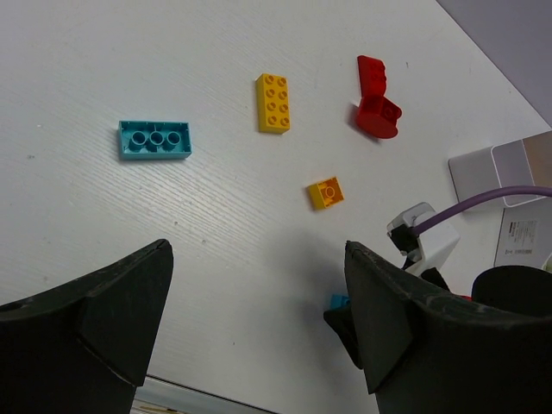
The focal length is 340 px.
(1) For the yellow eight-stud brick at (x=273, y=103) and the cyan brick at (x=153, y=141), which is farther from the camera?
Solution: the yellow eight-stud brick
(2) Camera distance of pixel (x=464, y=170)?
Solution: 0.53 meters
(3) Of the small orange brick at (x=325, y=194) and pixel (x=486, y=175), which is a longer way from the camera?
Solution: pixel (x=486, y=175)
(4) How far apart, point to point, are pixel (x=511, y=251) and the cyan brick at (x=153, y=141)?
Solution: 0.59 meters
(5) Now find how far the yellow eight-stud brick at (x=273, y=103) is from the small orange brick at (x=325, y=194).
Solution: 0.12 meters
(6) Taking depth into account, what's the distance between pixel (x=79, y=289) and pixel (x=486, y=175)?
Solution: 0.57 meters
